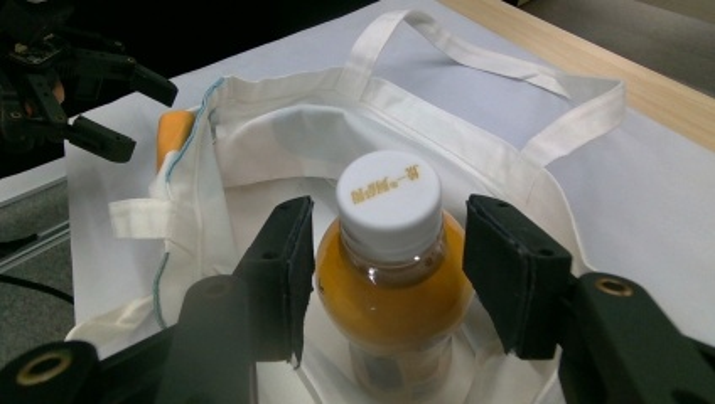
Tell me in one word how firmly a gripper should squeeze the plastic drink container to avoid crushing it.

Gently

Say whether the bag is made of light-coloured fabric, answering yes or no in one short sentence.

Yes, the bag is made of white fabric.

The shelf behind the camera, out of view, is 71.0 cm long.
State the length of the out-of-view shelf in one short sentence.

The shelf is 71.0 cm long.

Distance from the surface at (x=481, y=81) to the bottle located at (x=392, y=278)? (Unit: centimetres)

35.3

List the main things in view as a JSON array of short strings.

["bottle with a white cap", "white fabric bag", "black gripper fingers", "second black gripper", "orange object", "table"]

